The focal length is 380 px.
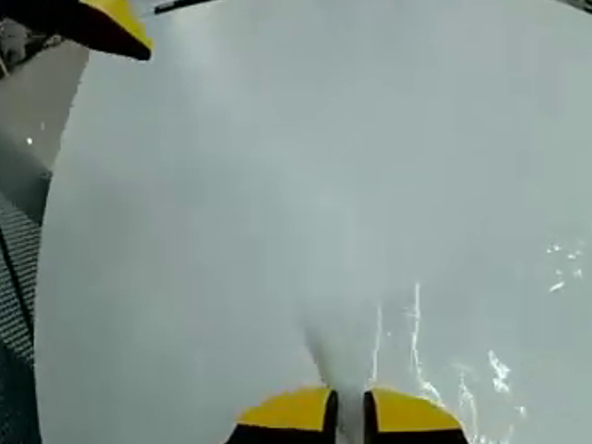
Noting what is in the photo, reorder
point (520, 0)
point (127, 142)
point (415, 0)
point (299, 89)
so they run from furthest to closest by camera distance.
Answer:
1. point (520, 0)
2. point (415, 0)
3. point (299, 89)
4. point (127, 142)

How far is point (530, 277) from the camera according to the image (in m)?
0.156

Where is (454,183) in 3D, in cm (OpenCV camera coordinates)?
(9.5, -2.3, 21.0)

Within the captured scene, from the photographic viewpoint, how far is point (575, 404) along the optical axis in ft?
0.351

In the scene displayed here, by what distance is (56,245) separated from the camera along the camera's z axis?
0.657 feet

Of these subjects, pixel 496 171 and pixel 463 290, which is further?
pixel 496 171

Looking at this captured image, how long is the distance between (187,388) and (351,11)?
58.4 cm

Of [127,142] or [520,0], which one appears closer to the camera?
[127,142]

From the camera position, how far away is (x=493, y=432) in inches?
4.29

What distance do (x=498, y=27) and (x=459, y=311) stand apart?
1.778 ft

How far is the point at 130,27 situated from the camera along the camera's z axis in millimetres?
154

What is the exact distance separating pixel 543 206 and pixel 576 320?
0.081m

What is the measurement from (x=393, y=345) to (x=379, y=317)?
1.5 cm

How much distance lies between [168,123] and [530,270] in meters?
0.283

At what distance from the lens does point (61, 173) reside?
0.851ft

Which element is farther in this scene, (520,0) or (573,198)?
(520,0)

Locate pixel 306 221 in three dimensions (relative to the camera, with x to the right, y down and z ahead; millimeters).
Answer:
(6, 0, 199)

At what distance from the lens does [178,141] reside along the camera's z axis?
10.68 inches

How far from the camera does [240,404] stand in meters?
0.131

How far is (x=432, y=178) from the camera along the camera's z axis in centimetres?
21.5

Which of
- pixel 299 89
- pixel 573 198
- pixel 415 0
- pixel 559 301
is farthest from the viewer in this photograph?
pixel 415 0

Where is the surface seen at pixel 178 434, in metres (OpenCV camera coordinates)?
(-0.047, 0.081, 0.122)

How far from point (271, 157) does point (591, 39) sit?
67.5 cm
